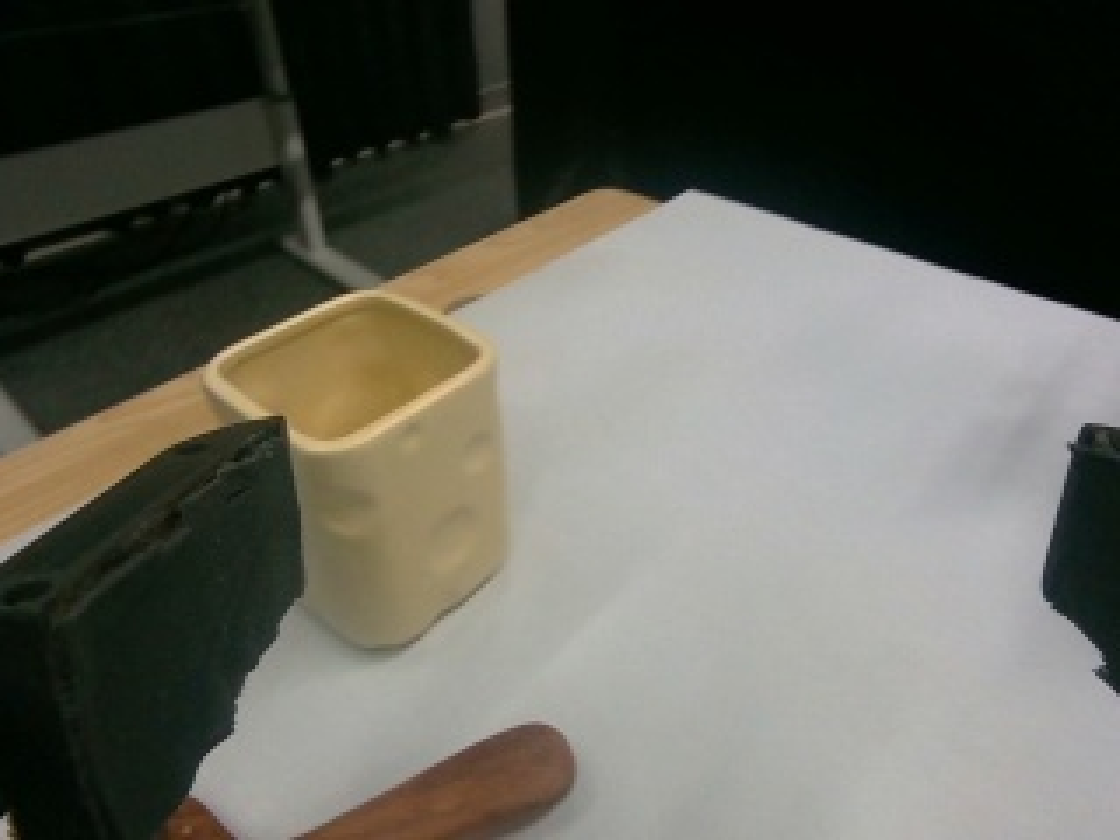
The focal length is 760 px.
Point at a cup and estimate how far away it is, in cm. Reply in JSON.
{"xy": [372, 372], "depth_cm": 31.5}
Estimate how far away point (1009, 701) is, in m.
0.291
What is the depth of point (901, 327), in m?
0.506
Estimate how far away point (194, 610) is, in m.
0.071
